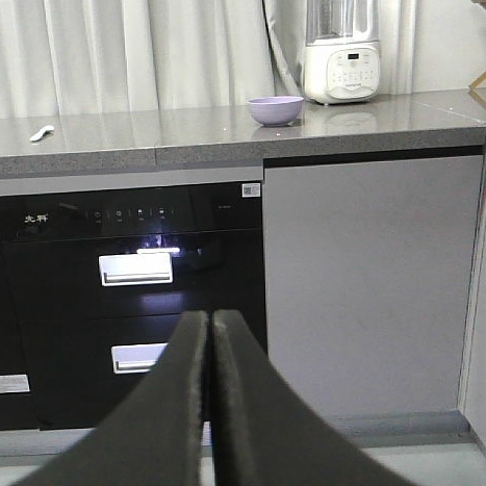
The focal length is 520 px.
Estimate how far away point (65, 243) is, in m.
1.176
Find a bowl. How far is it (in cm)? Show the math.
Location: (276, 110)
Edge pixels: (250, 113), (300, 109)
Span in pixels = sqrt((300 - 250)^2 + (113 - 109)^2) = 50 px
Actual span: about 11.7 cm
Depth = focal length * actual span / span in pixels = 520 * 11.7 / 50 = 121.7 cm
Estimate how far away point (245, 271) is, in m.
1.199
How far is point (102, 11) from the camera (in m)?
1.598
